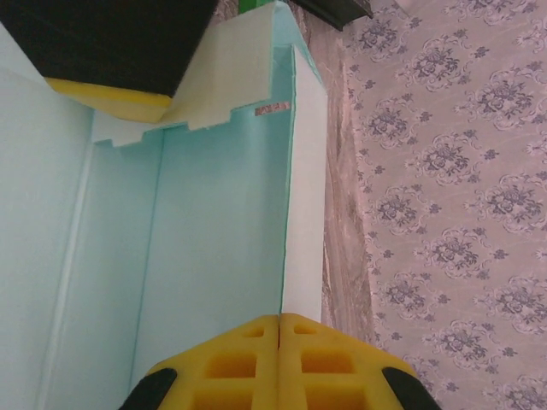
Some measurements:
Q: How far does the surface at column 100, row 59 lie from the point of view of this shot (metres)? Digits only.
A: 0.087
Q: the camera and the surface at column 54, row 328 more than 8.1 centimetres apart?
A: yes
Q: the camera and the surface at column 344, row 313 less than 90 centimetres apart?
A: yes
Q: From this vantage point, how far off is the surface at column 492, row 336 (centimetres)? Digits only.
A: 39.4
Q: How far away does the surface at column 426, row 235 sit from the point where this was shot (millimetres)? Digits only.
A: 425
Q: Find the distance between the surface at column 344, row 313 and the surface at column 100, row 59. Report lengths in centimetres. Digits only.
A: 34.8
